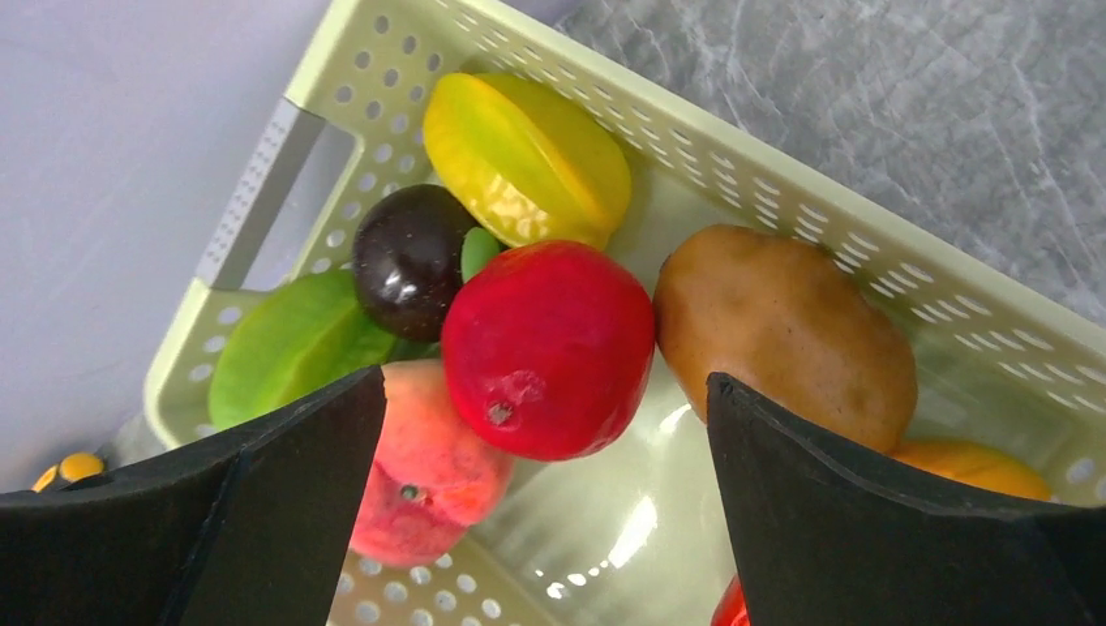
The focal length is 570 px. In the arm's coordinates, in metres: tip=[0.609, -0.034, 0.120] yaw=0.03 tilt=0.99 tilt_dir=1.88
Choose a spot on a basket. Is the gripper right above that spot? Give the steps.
Basket: at (835, 228)
Spot straight below the gripper: (568, 378)
Offset right in the image ≈ 0.073 m
Offset up in the image ≈ 0.043 m
Image right, in the arm's axes = (cos(yaw), sin(yaw)) = (cos(0.03), sin(0.03)) = (1.000, 0.030)
Image up, in the arm's axes = (-sin(yaw), cos(yaw)) = (-0.030, 1.000)
Move = offset right × image right + offset up × image up = 0.073 × (1.000, 0.030) + 0.043 × (-0.030, 1.000) = (0.072, 0.045) m
Target = tip + move = (0.609, -0.034) + (0.072, 0.045) = (0.681, 0.011) m
Distance to move = √(0.072² + 0.045²) = 0.085 m
Lined up (within 0.02 m)? 0.085 ≥ 0.02, so no
